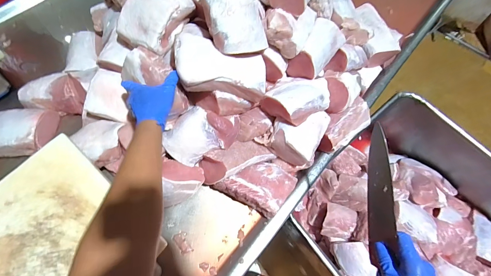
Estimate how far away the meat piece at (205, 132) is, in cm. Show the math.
Endpoints: (167, 153), (233, 117)
Actual size ≈ 17.2 cm
Size in the image = √((233 - 167)² + (153 - 117)²) = 75 px
Focal length ≈ 250 px
Distance from the camera = focal length × actual size / size in the image = 250 × 17.2 / 75 = 57.3 cm
